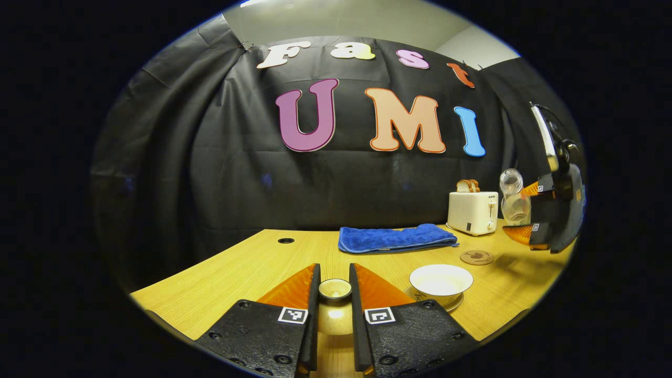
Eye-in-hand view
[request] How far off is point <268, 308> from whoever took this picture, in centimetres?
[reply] 6.5
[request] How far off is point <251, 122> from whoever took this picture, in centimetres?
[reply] 59.4
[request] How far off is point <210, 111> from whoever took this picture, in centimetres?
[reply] 46.7
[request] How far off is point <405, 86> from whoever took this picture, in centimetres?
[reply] 59.0
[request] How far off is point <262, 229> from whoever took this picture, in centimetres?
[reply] 65.2
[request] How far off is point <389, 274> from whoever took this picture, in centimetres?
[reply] 28.7
